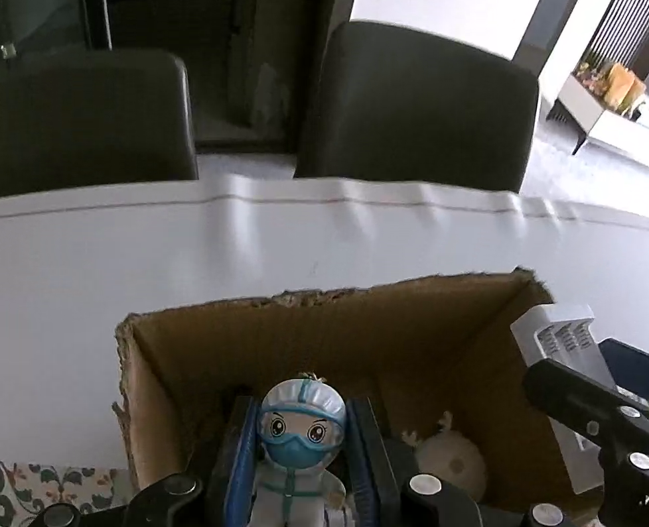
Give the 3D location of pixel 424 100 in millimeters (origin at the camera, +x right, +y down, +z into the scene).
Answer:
(156, -255, 586)

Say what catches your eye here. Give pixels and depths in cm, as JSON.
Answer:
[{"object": "cardboard box", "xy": [172, 386], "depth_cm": 24.0}, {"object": "doll figurine", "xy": [298, 468], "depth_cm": 9.9}]

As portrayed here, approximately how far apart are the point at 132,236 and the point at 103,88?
0.593ft

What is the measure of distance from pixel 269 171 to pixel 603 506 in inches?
60.43

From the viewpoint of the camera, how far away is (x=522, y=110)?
0.601 meters

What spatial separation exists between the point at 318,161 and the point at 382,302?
463mm

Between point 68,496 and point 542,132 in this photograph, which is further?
point 542,132

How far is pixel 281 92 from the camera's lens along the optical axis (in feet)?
4.776

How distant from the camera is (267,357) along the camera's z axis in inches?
9.16

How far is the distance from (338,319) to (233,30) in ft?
4.586

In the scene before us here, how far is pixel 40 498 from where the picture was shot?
0.219 meters

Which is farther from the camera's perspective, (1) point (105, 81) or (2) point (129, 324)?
(1) point (105, 81)

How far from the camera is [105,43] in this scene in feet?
3.366

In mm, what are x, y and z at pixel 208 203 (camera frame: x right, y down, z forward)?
(-120, -64, 410)

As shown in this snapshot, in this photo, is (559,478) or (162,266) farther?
(162,266)

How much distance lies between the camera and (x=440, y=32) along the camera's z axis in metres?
1.120

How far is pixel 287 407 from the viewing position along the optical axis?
10.3 centimetres

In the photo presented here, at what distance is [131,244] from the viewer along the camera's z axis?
1.204 ft
